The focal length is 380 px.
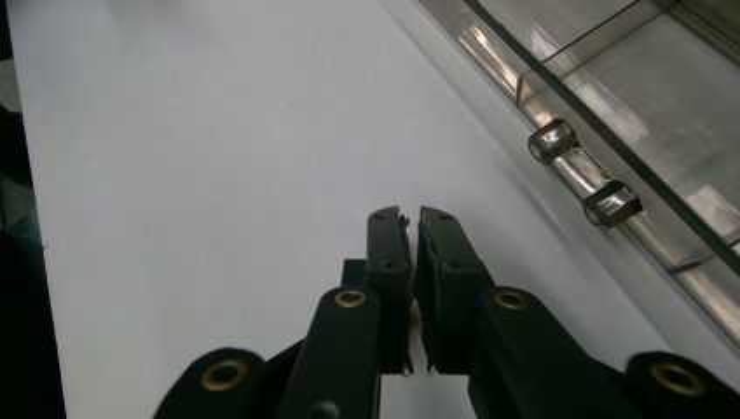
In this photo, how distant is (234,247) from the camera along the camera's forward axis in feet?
0.491

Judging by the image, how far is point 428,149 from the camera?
0.143 m

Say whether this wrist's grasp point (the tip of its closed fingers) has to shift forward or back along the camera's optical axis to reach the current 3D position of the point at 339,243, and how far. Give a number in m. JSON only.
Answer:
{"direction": "forward", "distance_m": 0.027}

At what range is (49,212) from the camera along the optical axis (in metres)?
0.182

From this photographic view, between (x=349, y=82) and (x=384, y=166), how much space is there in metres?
0.044

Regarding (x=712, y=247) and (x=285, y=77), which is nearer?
(x=712, y=247)

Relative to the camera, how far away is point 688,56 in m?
0.128

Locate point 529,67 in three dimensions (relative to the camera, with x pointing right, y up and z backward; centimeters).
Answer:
(4.8, 4.2, -11.3)

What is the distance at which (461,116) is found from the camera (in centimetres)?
14.4

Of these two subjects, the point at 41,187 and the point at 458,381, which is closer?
the point at 458,381

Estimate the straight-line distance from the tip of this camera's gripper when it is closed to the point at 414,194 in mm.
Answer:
29

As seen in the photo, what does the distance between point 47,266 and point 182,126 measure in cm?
8.7

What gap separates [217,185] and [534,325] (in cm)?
13.9

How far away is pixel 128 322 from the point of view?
0.495 ft

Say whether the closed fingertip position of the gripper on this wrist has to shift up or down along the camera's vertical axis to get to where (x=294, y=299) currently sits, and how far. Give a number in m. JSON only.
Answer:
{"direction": "down", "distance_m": 0.026}

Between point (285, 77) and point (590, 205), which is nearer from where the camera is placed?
point (590, 205)

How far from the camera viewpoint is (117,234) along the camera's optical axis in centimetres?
16.7

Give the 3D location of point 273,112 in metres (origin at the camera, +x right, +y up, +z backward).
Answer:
(-0.042, 0.043, -0.167)

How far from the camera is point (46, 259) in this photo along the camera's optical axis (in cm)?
17.3

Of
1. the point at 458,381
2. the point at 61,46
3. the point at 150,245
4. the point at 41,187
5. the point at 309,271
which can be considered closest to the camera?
the point at 458,381

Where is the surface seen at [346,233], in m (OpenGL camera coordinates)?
(-0.008, -0.009, -0.140)

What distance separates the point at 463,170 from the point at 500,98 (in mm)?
32

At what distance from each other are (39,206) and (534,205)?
0.739 feet

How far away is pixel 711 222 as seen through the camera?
0.111 meters

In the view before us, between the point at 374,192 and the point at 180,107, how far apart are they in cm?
11.1

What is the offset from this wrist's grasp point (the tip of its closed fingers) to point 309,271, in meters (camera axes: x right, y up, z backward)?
(-0.031, -0.016, -0.026)

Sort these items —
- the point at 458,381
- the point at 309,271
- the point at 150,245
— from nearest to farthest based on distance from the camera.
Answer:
1. the point at 458,381
2. the point at 309,271
3. the point at 150,245
